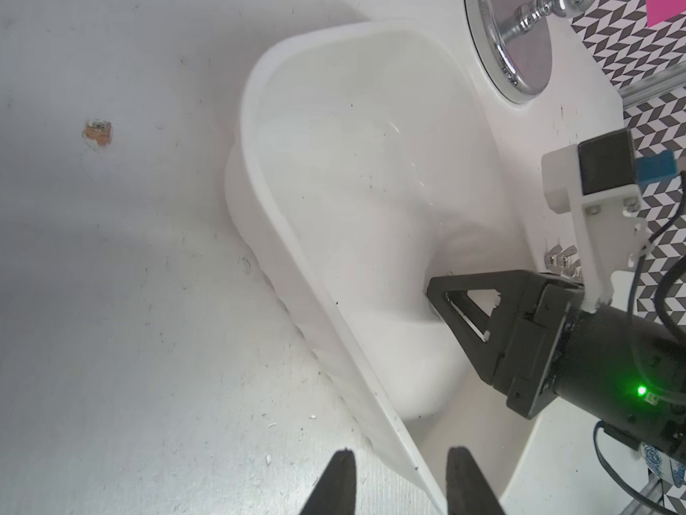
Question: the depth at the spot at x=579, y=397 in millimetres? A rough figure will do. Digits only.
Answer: 169

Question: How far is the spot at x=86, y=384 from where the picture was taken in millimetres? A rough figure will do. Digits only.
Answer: 144

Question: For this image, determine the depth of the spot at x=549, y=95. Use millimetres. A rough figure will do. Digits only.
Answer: 423

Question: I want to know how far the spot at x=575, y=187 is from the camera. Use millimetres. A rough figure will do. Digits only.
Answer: 181

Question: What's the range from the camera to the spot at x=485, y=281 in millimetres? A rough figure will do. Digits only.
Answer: 206

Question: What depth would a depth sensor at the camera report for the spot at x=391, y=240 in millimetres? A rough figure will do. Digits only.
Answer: 239

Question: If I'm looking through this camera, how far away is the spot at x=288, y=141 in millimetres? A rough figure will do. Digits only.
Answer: 203

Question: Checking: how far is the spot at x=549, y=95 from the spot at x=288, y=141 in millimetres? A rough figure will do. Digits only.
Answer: 402

